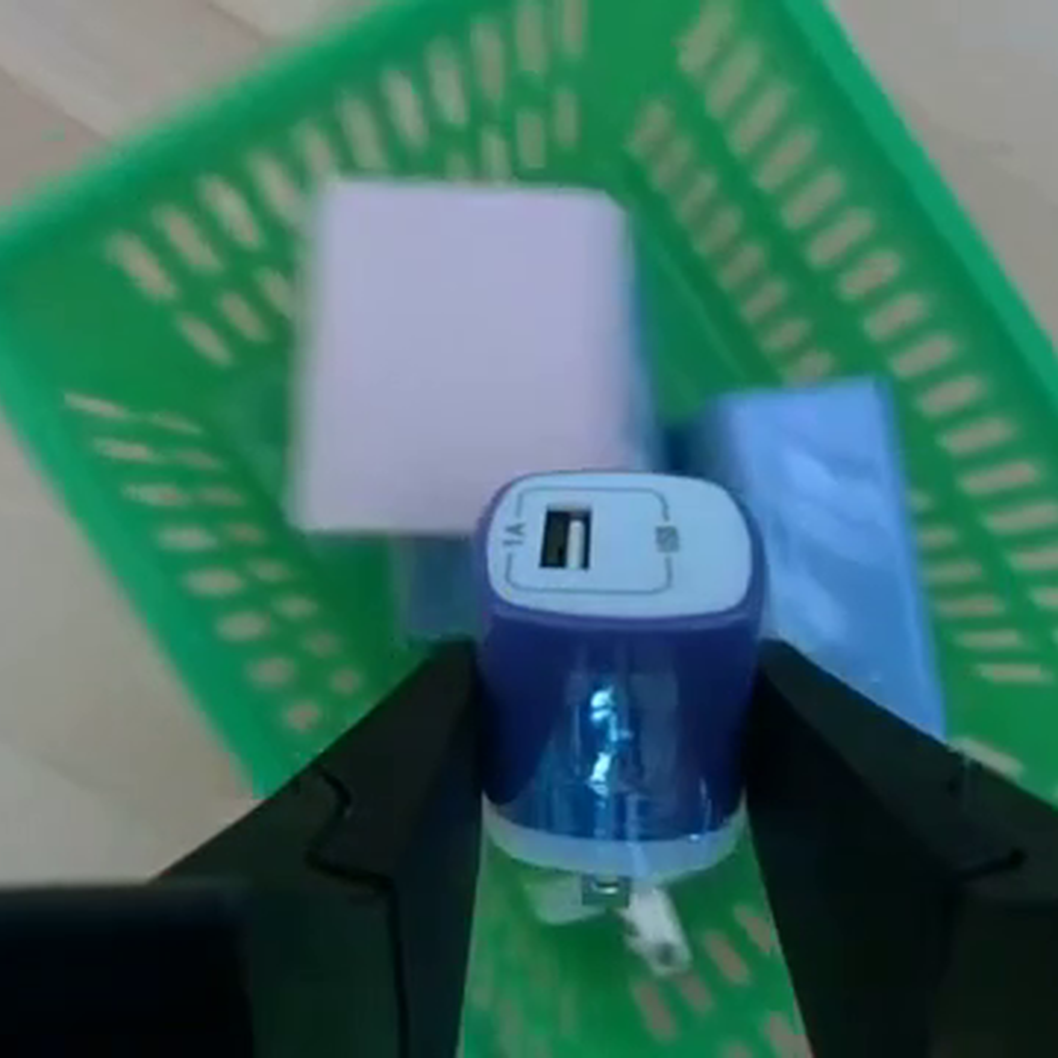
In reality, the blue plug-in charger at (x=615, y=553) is 1.0 inches wide.
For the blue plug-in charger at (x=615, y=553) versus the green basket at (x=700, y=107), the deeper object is the green basket.
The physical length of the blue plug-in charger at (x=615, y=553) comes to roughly 1.6 inches.
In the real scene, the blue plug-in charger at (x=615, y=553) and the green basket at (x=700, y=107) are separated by 3.2 inches, point to point.
